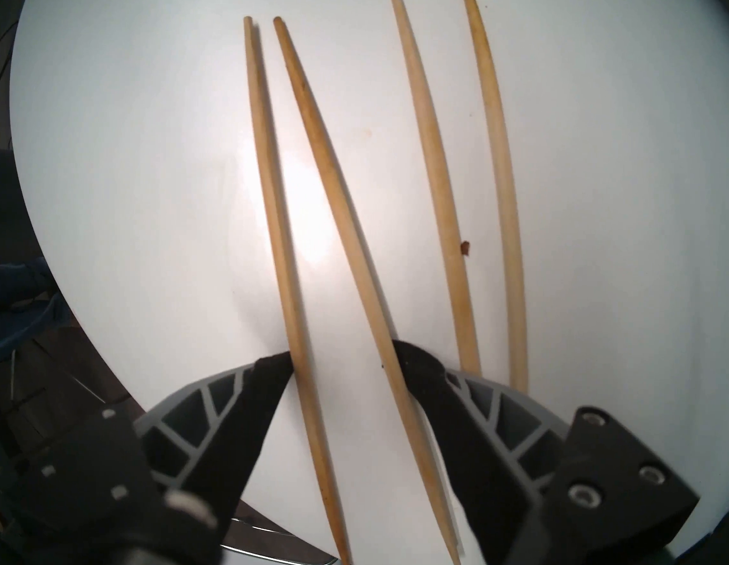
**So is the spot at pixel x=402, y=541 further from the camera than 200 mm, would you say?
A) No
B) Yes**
A)

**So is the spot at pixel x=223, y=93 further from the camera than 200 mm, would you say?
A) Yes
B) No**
B)

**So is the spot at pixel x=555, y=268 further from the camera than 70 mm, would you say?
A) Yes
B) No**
A)

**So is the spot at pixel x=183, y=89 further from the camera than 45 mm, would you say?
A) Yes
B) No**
A)

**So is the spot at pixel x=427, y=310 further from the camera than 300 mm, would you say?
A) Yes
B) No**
B)

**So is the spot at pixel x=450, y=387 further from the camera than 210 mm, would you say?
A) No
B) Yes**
A)

